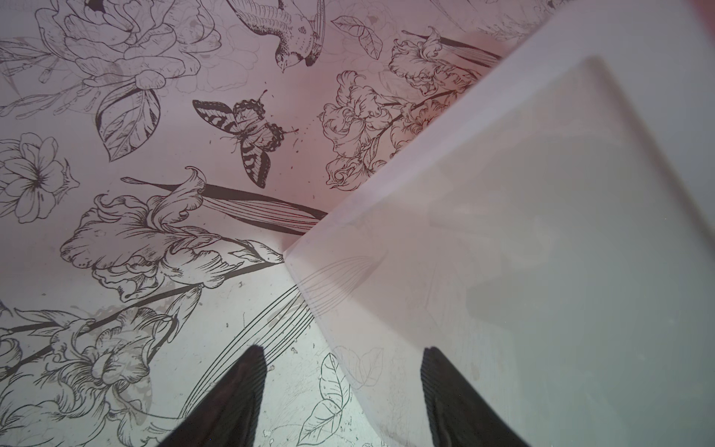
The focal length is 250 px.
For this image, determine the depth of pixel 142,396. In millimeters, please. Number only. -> 181
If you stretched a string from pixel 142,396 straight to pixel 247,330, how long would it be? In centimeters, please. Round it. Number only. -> 8
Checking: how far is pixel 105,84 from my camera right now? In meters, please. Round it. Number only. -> 0.22
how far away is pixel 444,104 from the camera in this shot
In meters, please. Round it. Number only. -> 0.31
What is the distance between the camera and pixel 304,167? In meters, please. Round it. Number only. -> 0.25
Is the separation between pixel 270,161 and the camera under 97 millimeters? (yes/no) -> No
